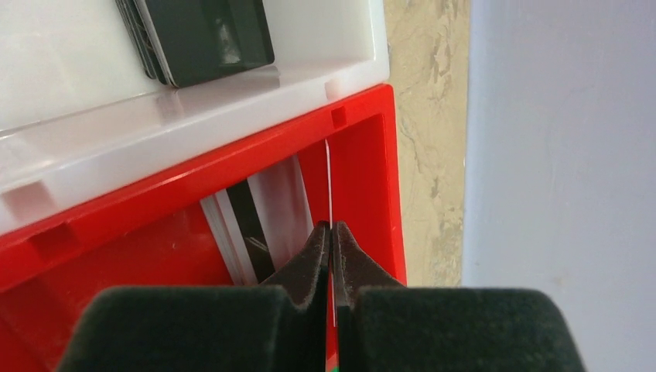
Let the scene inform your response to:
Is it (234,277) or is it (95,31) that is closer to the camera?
(95,31)

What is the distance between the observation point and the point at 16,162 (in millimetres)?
76

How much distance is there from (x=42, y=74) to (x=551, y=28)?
15.14 inches

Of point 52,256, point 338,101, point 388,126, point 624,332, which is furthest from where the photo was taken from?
point 624,332

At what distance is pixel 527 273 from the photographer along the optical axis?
1.417 feet

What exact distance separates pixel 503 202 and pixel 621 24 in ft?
0.688

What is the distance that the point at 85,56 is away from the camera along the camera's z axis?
12.7 cm

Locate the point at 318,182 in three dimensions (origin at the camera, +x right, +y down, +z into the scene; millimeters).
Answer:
(-10, -5, 200)

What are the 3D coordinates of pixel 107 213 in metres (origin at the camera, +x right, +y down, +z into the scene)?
(-0.052, 0.005, 0.077)

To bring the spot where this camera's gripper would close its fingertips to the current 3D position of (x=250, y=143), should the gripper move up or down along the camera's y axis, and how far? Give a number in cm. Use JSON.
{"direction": "up", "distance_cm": 2.9}

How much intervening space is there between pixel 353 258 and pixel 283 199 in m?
0.113

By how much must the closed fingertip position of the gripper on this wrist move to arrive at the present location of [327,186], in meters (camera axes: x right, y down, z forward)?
(-0.002, -0.018, 0.043)

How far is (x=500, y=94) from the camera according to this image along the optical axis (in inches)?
14.64

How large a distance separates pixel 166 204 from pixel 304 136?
0.158ft

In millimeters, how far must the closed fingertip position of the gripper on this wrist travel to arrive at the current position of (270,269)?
77

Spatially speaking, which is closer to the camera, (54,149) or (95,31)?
(54,149)

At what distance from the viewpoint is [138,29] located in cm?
13.6

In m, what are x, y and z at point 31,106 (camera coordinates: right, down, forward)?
(-0.109, -0.031, 0.120)

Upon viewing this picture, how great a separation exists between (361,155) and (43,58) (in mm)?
128

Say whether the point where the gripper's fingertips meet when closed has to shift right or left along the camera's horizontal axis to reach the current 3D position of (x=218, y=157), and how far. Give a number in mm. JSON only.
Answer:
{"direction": "left", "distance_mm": 31}

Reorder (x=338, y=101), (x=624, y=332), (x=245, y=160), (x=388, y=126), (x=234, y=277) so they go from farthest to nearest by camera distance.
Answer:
1. (x=624, y=332)
2. (x=234, y=277)
3. (x=388, y=126)
4. (x=338, y=101)
5. (x=245, y=160)

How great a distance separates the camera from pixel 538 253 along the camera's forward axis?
41.1 centimetres

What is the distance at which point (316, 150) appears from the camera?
0.186m

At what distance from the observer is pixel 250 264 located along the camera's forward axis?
19.5cm

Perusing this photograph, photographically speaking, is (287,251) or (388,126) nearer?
(388,126)

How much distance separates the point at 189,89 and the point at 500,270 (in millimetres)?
458

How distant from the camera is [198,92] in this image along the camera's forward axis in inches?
5.02
